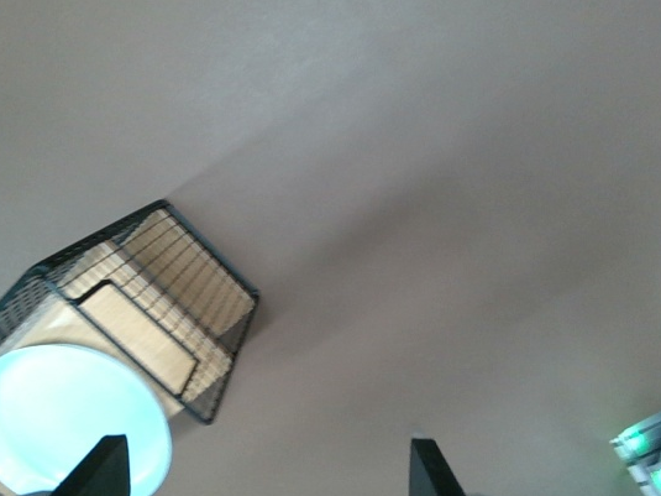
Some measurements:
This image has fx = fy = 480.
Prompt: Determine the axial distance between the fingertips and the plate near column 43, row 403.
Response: 0.265 m

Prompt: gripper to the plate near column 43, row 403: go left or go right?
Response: left

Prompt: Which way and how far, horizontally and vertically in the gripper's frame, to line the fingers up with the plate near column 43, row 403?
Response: left 0.227 m, down 0.088 m

